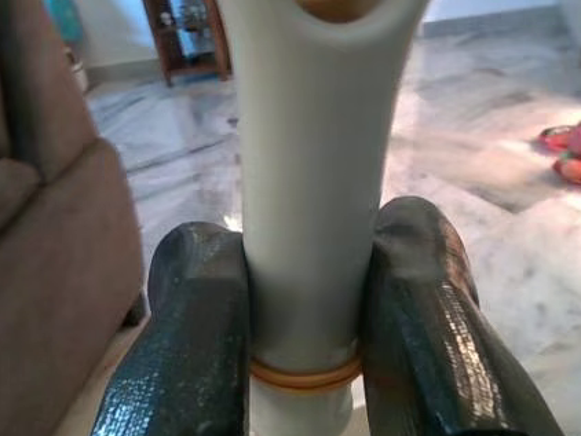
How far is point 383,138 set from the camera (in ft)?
0.246

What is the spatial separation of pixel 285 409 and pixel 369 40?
0.066 metres

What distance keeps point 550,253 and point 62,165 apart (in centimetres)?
102.3

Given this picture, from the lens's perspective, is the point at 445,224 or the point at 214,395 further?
the point at 445,224

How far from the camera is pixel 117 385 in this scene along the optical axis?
2.41 inches

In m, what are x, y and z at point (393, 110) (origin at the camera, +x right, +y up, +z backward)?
(0.013, 0.014, -0.075)

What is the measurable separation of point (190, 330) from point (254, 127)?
0.087ft

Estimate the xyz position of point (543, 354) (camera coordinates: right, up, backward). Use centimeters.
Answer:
(44.9, -24.3, -101.7)

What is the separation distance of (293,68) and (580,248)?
4.408 feet

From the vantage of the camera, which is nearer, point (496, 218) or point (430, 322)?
point (430, 322)

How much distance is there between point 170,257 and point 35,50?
3.153 ft

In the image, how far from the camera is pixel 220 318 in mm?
70

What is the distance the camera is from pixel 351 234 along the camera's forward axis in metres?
0.080

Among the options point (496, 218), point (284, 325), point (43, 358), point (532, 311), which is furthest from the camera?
point (496, 218)

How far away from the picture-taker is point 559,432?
0.214 feet

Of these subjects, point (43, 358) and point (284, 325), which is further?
point (43, 358)

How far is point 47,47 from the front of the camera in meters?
0.939

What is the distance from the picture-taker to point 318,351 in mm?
93

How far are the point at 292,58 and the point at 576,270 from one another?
128.2 centimetres

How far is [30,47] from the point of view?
91.1 centimetres

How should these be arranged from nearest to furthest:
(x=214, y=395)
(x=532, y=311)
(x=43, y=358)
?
(x=214, y=395)
(x=43, y=358)
(x=532, y=311)

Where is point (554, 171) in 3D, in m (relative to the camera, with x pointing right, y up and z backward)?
(0.697, 0.124, -1.518)

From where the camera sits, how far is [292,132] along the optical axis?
0.069 meters
